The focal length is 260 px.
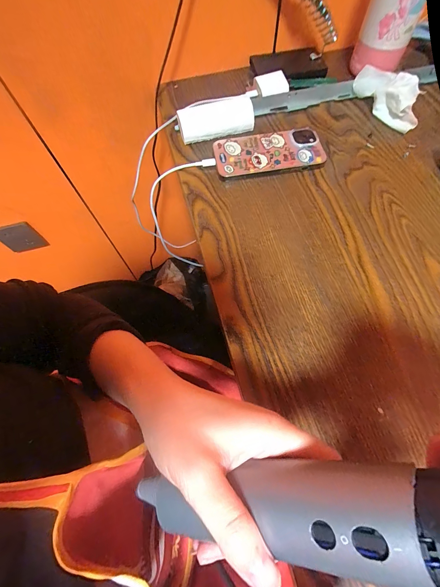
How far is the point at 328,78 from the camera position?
0.403 metres

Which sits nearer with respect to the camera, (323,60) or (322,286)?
(322,286)

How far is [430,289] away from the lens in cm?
27.5

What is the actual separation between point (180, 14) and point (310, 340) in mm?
423

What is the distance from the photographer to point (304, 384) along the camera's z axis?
243 millimetres

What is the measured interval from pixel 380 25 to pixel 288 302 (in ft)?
1.311

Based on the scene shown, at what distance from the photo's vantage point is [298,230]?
30.8cm

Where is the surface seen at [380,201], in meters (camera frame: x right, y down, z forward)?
(0.196, -0.112, 0.322)

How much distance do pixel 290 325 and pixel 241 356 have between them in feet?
0.194

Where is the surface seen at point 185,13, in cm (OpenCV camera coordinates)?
(-4.4, -35.6, 33.6)

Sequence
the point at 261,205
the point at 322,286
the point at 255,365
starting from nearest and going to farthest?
1. the point at 255,365
2. the point at 322,286
3. the point at 261,205

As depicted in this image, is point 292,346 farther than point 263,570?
Yes

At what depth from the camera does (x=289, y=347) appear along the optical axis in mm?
257

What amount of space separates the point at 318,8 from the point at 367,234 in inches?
12.55

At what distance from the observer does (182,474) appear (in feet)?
0.398

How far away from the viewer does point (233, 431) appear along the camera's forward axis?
13.8cm

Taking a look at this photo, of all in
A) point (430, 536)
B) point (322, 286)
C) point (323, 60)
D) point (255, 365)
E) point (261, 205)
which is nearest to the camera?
point (430, 536)

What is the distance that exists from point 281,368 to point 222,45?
0.544 m

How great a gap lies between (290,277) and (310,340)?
0.233 feet

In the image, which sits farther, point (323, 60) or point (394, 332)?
point (323, 60)

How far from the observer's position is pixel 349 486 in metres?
0.108

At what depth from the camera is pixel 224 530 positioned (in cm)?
10.8

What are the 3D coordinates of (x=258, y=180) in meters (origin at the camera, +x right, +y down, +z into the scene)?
(0.049, -0.146, 0.341)
